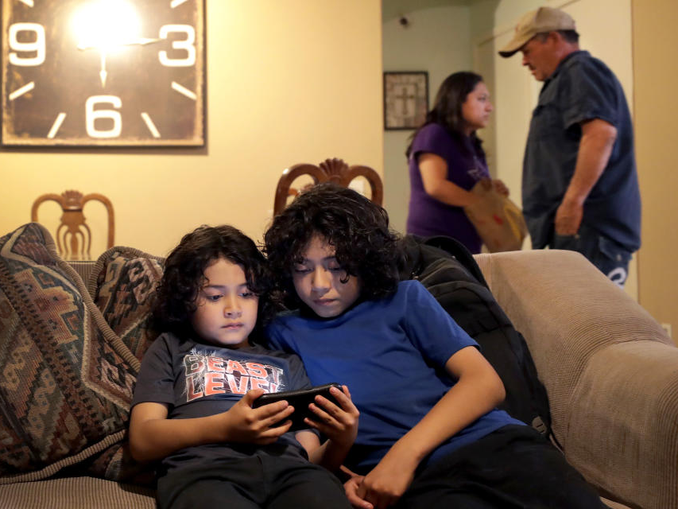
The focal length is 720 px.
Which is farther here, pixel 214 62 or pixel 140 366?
pixel 214 62

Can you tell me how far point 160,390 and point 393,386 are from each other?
42 centimetres

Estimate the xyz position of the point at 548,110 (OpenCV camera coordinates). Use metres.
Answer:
(0.88, -0.60, 3.05)

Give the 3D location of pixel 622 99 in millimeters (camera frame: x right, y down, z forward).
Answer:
(1148, -629, 2940)

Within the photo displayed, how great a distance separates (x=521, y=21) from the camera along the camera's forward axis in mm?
3163

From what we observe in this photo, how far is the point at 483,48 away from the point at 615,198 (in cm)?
297

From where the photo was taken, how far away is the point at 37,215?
151 inches

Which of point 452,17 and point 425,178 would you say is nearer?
point 425,178

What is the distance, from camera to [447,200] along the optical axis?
300 centimetres

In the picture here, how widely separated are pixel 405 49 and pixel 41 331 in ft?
16.0

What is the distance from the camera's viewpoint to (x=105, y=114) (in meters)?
3.85

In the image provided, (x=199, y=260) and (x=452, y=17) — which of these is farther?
(x=452, y=17)

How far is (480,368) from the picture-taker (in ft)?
4.22

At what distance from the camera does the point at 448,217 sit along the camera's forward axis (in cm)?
307

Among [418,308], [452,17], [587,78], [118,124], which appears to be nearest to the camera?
[418,308]

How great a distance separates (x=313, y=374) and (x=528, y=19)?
228cm

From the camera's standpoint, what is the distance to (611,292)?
1.65m

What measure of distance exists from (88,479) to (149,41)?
120 inches

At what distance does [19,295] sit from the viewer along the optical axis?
1.42m

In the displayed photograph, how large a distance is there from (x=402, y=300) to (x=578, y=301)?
1.46ft

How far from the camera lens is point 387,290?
4.60 feet

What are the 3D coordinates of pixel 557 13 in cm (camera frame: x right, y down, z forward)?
(90, -100, 300)

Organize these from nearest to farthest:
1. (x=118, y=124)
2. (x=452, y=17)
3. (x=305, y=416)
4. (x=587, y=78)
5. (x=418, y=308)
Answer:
(x=305, y=416)
(x=418, y=308)
(x=587, y=78)
(x=118, y=124)
(x=452, y=17)
